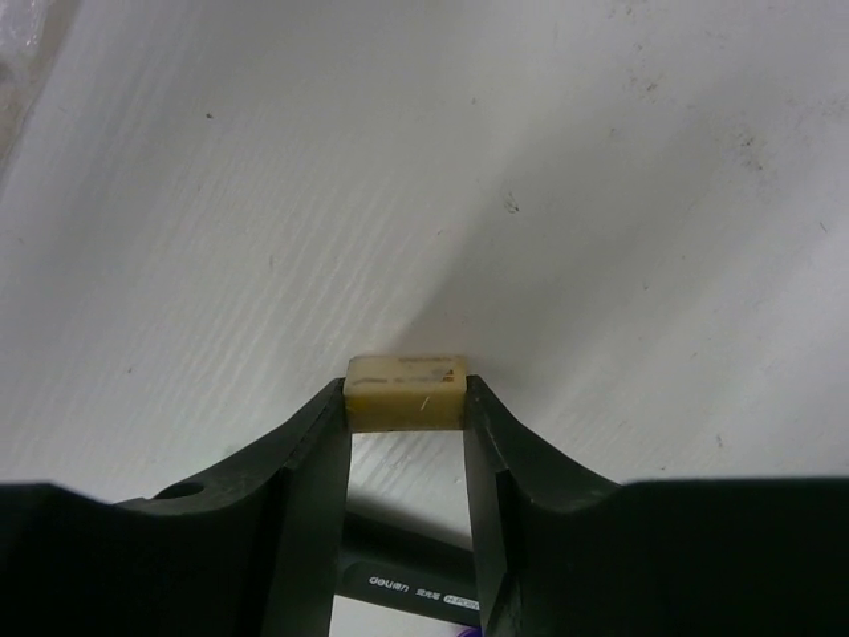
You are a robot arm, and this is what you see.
How long is the small cream block in actual size? Answer in cm. About 3.1 cm.
How wide is the small cream block from the gripper's point of view? Answer in cm. About 2.0 cm.
distance camera the white desk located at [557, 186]
Answer in cm. About 13.6 cm.
